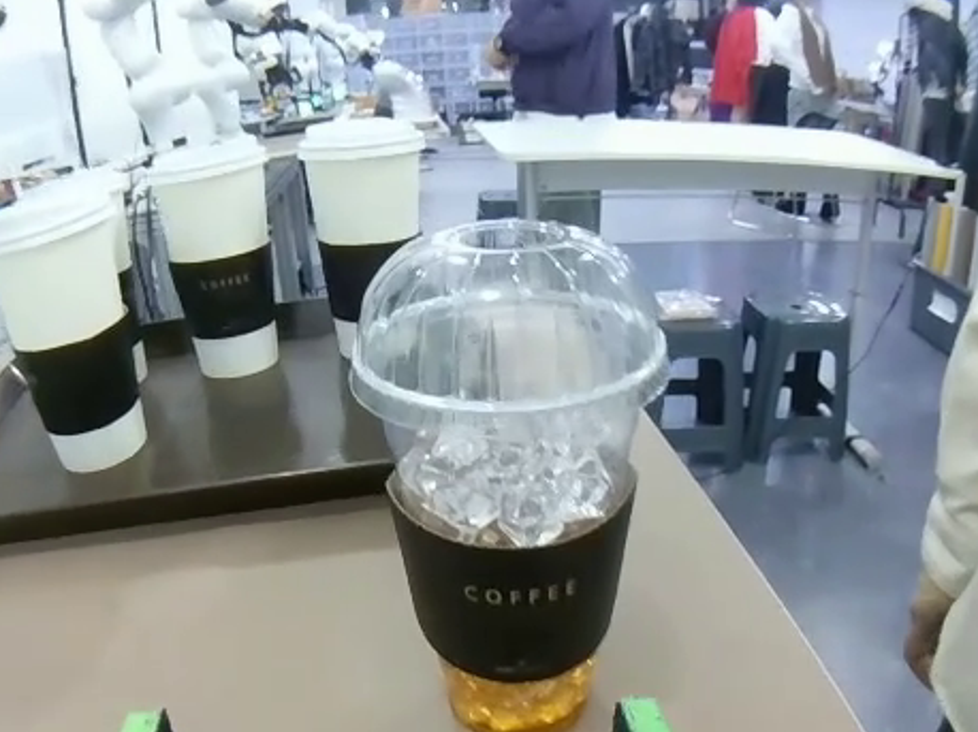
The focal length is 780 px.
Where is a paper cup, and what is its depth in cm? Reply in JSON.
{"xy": [359, 163], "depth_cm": 47.4}
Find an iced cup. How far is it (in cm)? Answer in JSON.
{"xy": [511, 344], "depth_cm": 19.4}
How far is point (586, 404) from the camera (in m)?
0.190
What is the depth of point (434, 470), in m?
0.213
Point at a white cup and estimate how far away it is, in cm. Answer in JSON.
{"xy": [41, 250], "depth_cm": 36.4}
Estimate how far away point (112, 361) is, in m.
0.429
